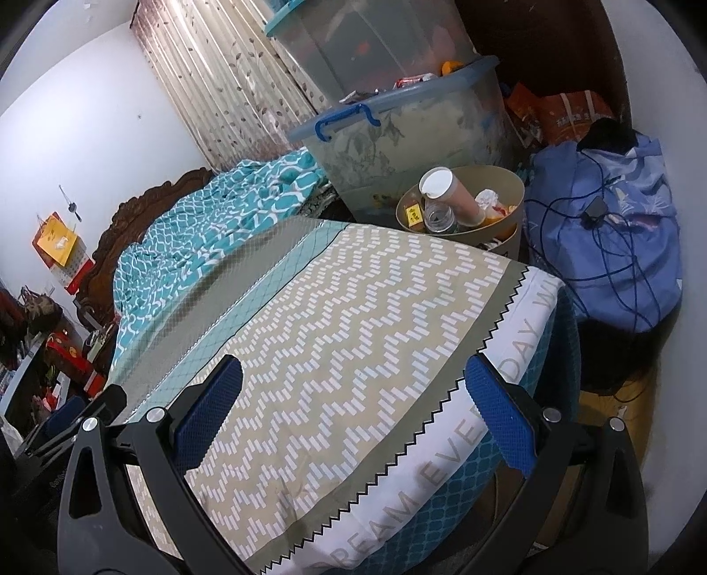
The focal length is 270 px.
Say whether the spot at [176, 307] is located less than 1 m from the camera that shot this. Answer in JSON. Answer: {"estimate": true}
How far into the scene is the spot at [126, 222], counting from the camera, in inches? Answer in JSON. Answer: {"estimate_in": 65.5}
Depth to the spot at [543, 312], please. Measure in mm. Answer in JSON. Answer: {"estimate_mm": 184}
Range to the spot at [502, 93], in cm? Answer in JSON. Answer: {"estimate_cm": 77.6}
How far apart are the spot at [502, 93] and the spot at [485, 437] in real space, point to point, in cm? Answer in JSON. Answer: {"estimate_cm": 119.2}
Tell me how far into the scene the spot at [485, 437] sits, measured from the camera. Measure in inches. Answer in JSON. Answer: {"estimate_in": 5.7}
